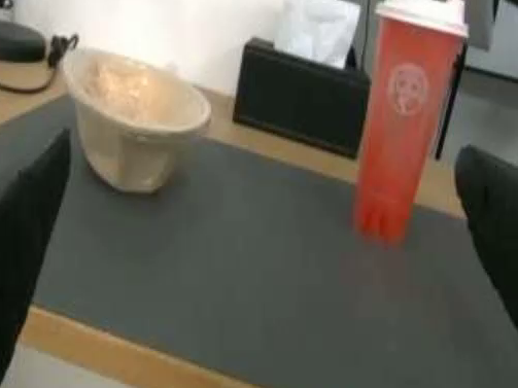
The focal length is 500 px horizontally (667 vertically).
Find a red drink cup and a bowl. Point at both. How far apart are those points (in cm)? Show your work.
Red drink cup: pixel (424, 31), depth ≈ 46.4 cm
Bowl: pixel (129, 139), depth ≈ 43.2 cm
Gap in the image plane ≈ 27.9 cm
Depth gap = 46.4 - 43.2 = 3.2 cm
Straight-line distance = √(gap in the image plane² + depth gap²) = √(27.9² + 3.2²) = 28.1 cm
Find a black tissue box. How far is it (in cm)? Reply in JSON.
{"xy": [297, 98], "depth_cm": 76.7}
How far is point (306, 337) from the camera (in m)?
0.351
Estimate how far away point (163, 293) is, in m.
0.356
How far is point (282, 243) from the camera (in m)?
0.463
